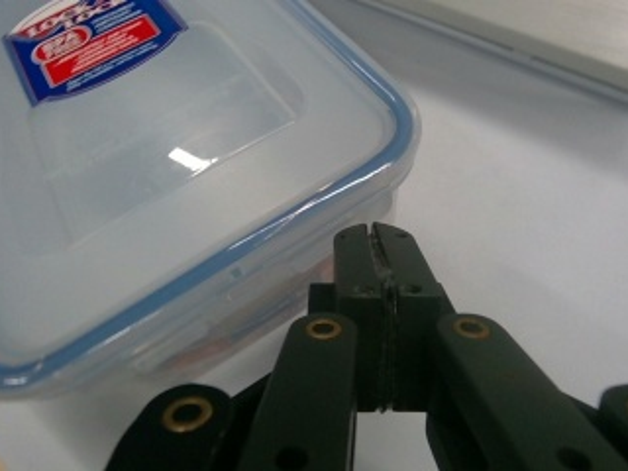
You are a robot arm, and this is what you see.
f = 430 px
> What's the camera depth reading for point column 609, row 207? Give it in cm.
15.9
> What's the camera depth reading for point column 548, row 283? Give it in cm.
14.8
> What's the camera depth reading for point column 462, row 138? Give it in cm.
18.4
